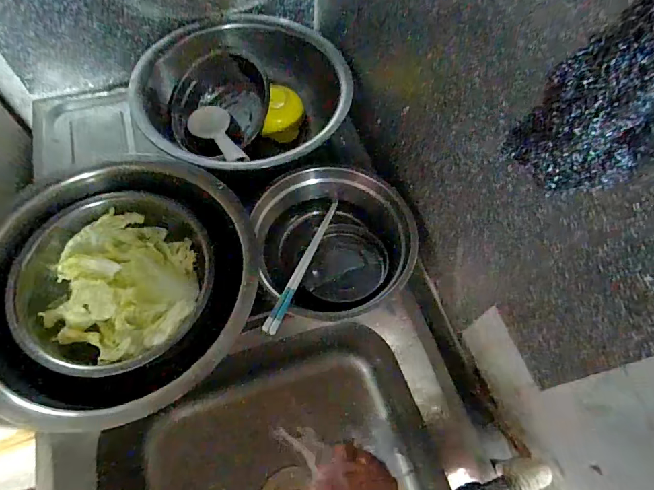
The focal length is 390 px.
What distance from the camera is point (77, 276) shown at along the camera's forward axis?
0.49 metres

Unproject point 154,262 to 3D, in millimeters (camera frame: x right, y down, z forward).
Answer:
(-233, 23, 530)

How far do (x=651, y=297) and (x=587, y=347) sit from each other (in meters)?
0.08

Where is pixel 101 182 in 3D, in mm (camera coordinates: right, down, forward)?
(-297, -82, 518)

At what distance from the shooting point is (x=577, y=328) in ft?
1.03

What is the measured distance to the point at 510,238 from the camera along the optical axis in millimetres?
373

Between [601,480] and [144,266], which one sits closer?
[601,480]

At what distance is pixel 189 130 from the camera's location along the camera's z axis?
0.67m

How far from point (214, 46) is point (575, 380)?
65.8cm

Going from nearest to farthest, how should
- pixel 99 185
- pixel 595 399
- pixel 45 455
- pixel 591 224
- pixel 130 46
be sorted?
pixel 591 224, pixel 595 399, pixel 45 455, pixel 99 185, pixel 130 46

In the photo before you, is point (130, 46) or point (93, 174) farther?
point (130, 46)

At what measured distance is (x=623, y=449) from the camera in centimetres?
29.8

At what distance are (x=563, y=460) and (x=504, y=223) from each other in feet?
0.77

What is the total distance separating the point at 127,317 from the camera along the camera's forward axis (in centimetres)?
48.5

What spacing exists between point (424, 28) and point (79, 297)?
600 millimetres

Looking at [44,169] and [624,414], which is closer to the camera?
[624,414]

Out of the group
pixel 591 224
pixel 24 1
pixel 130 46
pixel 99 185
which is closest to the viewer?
pixel 591 224

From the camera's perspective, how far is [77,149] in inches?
25.95

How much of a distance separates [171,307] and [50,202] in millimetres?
198

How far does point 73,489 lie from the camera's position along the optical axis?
0.44 meters

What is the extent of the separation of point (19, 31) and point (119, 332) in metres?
0.51

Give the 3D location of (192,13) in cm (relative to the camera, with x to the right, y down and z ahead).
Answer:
(-23.0, -39.4, 67.0)

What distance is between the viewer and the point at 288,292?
486 millimetres
